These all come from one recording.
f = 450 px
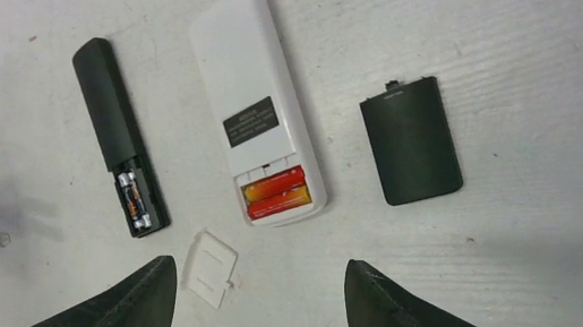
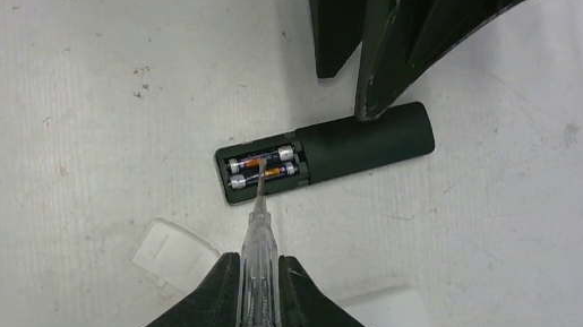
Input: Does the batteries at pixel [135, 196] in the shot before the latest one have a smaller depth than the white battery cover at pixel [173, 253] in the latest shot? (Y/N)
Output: N
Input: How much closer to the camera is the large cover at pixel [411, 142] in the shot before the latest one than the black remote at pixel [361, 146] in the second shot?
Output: 8.4 cm
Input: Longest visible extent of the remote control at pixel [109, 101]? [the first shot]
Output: 14.8 cm
